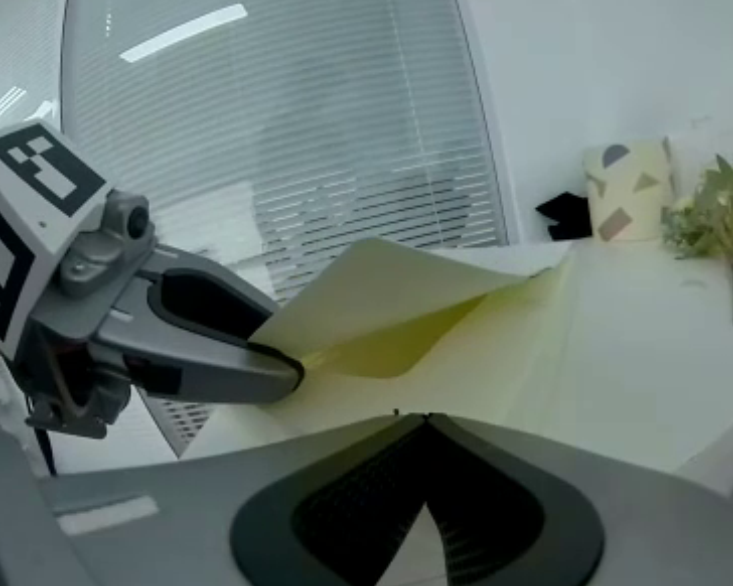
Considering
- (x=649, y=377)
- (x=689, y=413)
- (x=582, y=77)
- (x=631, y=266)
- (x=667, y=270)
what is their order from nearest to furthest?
1. (x=689, y=413)
2. (x=649, y=377)
3. (x=667, y=270)
4. (x=631, y=266)
5. (x=582, y=77)

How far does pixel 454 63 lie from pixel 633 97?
474 mm

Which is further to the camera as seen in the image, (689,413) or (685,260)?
(685,260)

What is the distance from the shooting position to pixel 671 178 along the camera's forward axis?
1.148 feet

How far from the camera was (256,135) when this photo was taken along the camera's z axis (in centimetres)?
65.0

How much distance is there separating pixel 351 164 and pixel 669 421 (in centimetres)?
68.9

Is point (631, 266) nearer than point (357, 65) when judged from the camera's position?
Yes

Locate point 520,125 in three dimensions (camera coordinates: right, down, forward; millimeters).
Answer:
(336, -382, 569)

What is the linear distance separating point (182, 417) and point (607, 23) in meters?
1.542

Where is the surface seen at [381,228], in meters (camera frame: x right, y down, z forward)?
(0.033, -0.149, 0.694)

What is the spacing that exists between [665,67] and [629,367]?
0.796 m

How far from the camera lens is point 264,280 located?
2.432ft

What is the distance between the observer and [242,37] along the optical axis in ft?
1.911

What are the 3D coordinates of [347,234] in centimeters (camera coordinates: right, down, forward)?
(-4.6, -13.4, 70.2)

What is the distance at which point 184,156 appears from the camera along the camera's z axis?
2.190ft

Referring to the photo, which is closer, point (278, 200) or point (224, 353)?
point (224, 353)

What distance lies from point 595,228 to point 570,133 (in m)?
0.265

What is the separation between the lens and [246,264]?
733mm

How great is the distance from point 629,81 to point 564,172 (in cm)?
31.7

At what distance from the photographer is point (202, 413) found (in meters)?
0.808

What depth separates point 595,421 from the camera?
0.479 ft

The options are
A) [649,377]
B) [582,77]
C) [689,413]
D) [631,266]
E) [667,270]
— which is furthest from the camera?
[582,77]

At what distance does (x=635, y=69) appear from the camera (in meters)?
0.448
